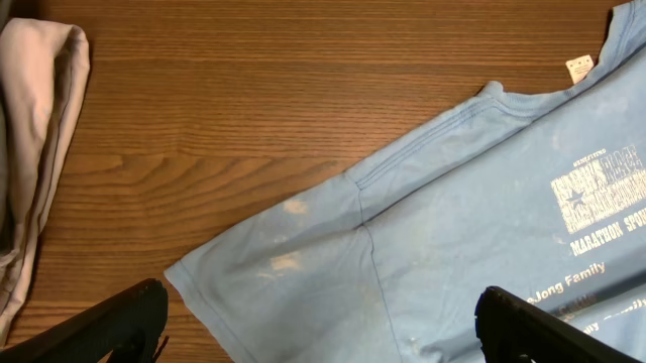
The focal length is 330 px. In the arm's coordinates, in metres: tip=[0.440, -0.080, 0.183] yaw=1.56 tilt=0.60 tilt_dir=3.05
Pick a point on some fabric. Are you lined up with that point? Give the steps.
Fabric: pixel (497, 201)
Where the gripper would land, going straight down: (311, 252)
Error right in the image ~ 0.164 m
Error up in the image ~ 0.045 m
Image right, in the arm's axes = (cos(yaw), sin(yaw)) = (cos(1.56), sin(1.56)) = (0.011, 1.000)
Image up, in the arm's axes = (-sin(yaw), cos(yaw)) = (-1.000, 0.011)
Move = error right * image right + error up * image up = 0.164 * (0.011, 1.000) + 0.045 * (-1.000, 0.011) = (-0.043, 0.164) m
Goal = tip + move = (0.440, -0.080) + (-0.043, 0.164) = (0.397, 0.084) m
Length of the move = sqrt((-0.043)**2 + 0.164**2) = 0.170 m
Lined up (within 0.02 m)? 0.170 >= 0.02, so no
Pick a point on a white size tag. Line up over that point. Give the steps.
White size tag: pixel (579, 66)
Where the gripper would land, going straight down: (311, 252)
Error right in the image ~ 0.253 m
Error up in the image ~ 0.176 m
Image right, in the arm's axes = (cos(yaw), sin(yaw)) = (cos(1.56), sin(1.56)) = (0.011, 1.000)
Image up, in the arm's axes = (-sin(yaw), cos(yaw)) = (-1.000, 0.011)
Move = error right * image right + error up * image up = 0.253 * (0.011, 1.000) + 0.176 * (-1.000, 0.011) = (-0.173, 0.255) m
Goal = tip + move = (0.440, -0.080) + (-0.173, 0.255) = (0.267, 0.175) m
Length of the move = sqrt((-0.173)**2 + 0.255**2) = 0.308 m
Already lined up (within 0.02 m)? 0.308 >= 0.02, so no
